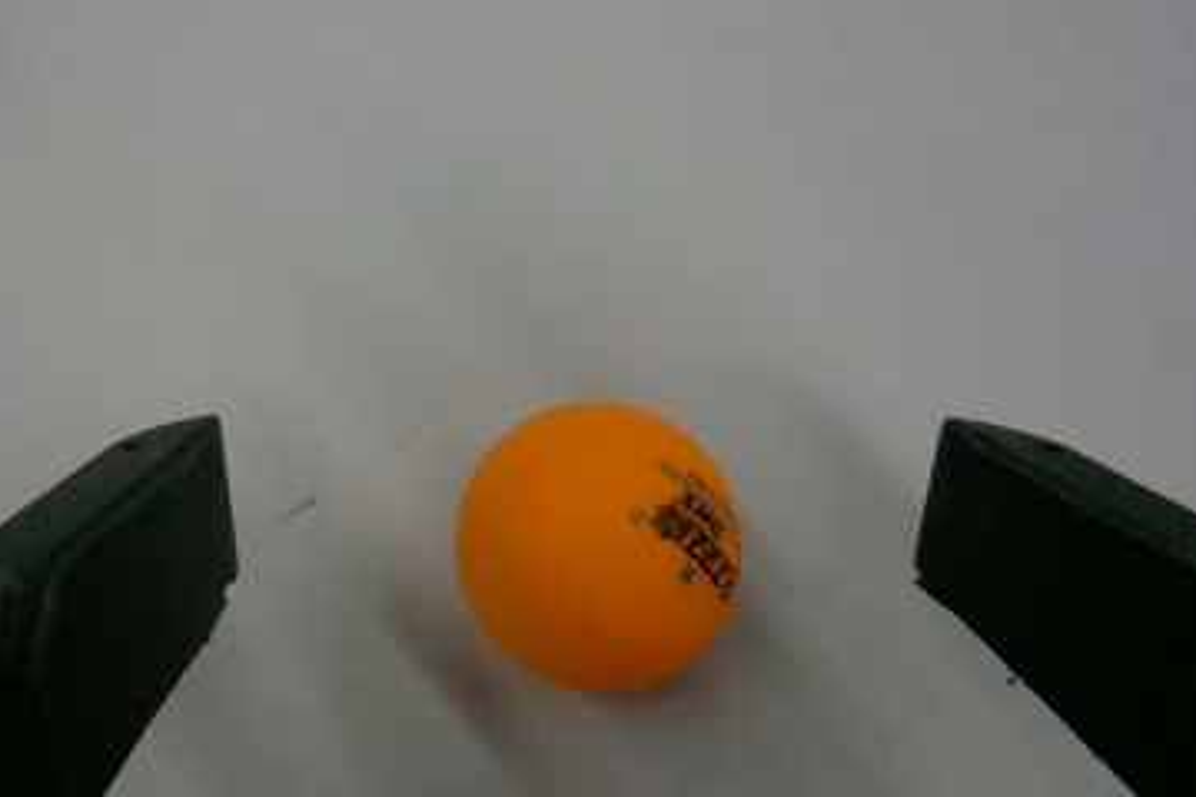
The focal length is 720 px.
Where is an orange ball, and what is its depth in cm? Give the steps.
Pixel: (599, 519)
Opposite edges: (598, 403), (598, 689)
Apparent size = 689 − 403 = 286 px
Physical size ≈ 3.7 cm
Distance = focal length × physical size / apparent size = 720 × 3.7 / 286 = 9.3 cm
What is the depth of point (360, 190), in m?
0.146
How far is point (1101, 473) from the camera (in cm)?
7.3
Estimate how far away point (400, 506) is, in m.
0.124
